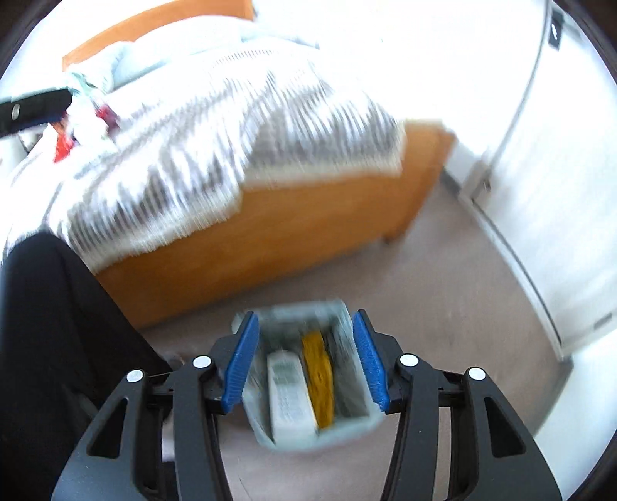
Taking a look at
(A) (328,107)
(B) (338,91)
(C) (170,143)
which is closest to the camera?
(C) (170,143)

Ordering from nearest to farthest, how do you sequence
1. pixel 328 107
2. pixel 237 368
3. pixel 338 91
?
1. pixel 237 368
2. pixel 328 107
3. pixel 338 91

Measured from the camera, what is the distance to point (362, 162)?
376 mm

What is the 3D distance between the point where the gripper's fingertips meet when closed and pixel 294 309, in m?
0.29

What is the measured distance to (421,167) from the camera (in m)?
0.47

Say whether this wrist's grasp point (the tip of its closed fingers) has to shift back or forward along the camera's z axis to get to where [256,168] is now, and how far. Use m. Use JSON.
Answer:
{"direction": "forward", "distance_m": 0.182}

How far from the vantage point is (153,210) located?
0.28 metres

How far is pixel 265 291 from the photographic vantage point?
0.66m

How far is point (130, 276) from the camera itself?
0.35m

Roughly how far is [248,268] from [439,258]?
63.5 centimetres

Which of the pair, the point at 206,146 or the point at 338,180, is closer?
the point at 206,146

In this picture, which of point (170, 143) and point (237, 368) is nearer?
point (237, 368)

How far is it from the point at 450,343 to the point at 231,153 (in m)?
0.72

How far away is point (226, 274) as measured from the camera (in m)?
0.49

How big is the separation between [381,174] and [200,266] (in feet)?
1.31

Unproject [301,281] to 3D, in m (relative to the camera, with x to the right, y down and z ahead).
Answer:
(-0.016, 0.075, 0.682)

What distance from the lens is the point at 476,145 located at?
2.325ft

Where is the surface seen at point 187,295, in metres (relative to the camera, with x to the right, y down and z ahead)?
(-0.275, 0.090, 0.494)

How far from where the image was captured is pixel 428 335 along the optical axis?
595 mm

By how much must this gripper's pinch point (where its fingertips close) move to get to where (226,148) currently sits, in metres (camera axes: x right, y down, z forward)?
(-0.109, -0.180, 0.154)

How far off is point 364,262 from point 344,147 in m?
0.45

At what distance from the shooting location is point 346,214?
1.653 feet

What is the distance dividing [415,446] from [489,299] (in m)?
0.88

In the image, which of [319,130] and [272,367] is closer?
[319,130]

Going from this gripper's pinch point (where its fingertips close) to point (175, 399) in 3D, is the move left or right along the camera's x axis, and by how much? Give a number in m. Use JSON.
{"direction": "left", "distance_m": 0.042}

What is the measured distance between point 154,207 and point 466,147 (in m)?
1.08

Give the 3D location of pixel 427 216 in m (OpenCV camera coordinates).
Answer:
(0.478, -0.154, 0.847)
